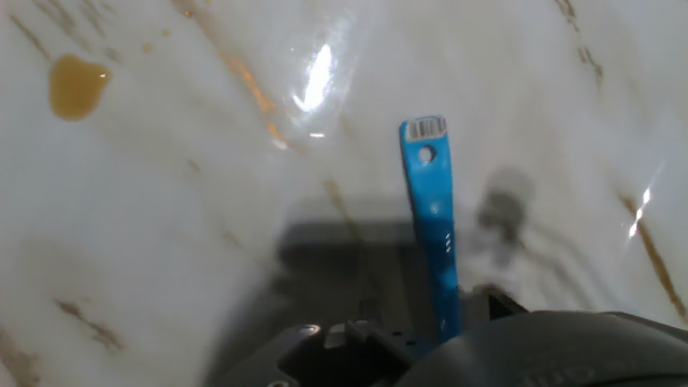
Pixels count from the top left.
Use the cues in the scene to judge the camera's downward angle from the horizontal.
84 deg
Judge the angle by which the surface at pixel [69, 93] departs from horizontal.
1 deg
